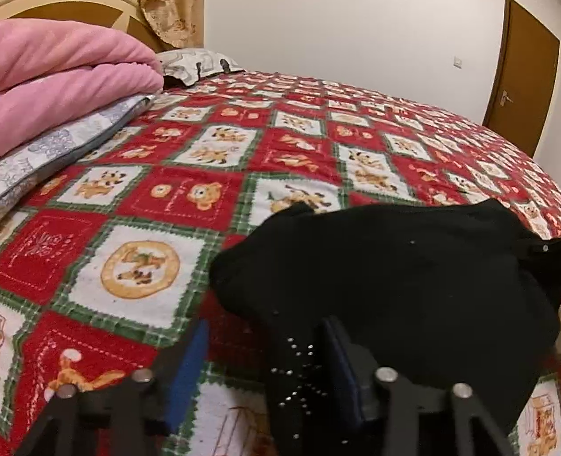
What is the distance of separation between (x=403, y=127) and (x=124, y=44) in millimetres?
585

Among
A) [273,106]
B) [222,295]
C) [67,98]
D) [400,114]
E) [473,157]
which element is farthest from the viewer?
[400,114]

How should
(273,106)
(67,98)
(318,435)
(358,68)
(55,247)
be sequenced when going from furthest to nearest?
(358,68)
(273,106)
(67,98)
(55,247)
(318,435)

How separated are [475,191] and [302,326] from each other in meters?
0.40

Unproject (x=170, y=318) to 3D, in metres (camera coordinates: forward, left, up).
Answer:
(0.126, 0.057, -0.046)

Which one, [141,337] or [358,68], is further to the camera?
[358,68]

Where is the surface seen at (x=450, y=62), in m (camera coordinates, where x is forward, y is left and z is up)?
(1.658, -1.463, 1.450)

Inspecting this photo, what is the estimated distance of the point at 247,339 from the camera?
125mm

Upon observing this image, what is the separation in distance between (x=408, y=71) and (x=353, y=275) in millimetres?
2368

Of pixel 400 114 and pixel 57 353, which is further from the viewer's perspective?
pixel 400 114

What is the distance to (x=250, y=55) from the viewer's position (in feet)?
5.92

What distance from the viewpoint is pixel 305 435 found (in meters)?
0.07

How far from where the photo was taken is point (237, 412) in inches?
3.79

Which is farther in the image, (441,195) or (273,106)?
(273,106)

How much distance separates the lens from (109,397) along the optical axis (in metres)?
0.06

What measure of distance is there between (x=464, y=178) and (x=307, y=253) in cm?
41.2

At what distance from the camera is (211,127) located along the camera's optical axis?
0.37 meters

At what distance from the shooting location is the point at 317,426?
3.06 inches

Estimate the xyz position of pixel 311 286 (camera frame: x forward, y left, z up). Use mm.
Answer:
(117, -14, -26)

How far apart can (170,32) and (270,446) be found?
4.755 ft

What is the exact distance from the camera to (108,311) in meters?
0.12

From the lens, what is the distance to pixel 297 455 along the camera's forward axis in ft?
0.23

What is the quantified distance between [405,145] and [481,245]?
12.77 inches
